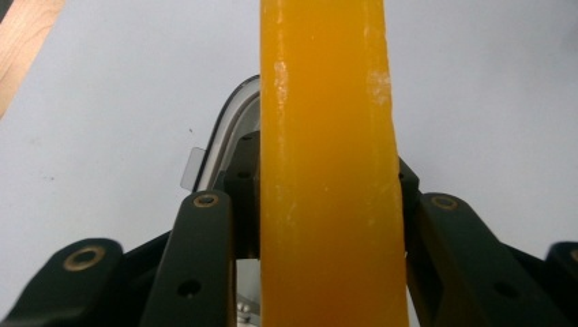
<question>Measure how far the surface at (x=258, y=188) and the surface at (x=221, y=17) are from each other. Use millimeters. No need to be exact. Don't use digits.</question>
<answer>One hundred eighty-seven millimetres.</answer>
<question>Estimate depth: the slab at (x=327, y=136). Use millimeters. No need to be exact. Don't use digits.</question>
<answer>Seventy-three millimetres.</answer>
<question>For this photo, is the surface at (x=221, y=17) or the surface at (x=281, y=286) closer to the camera?</question>
<answer>The surface at (x=281, y=286).</answer>
<question>distance camera the surface at (x=431, y=175)
Use millimeters. No need to be exact. Don't use digits.</question>
<answer>One hundred ninety-seven millimetres.</answer>
<question>Am I right that the surface at (x=59, y=202) is closer to the camera than the surface at (x=303, y=157), or not? Reply YES or NO.</question>
<answer>NO.</answer>
<question>Can you tell me which is farther away, the surface at (x=40, y=131) or the surface at (x=258, y=188)?</question>
<answer>The surface at (x=40, y=131).</answer>
<question>How distant is the slab at (x=327, y=136) from the surface at (x=59, y=202) in millimeters? No need to be exact. Don't use digits.</question>
<answer>Two hundred thirteen millimetres.</answer>
<question>What's the distance between the surface at (x=40, y=131) and the surface at (x=431, y=175) in millimeters? No need to be exact. Don't use digits.</question>
<answer>Two hundred seventy-six millimetres.</answer>
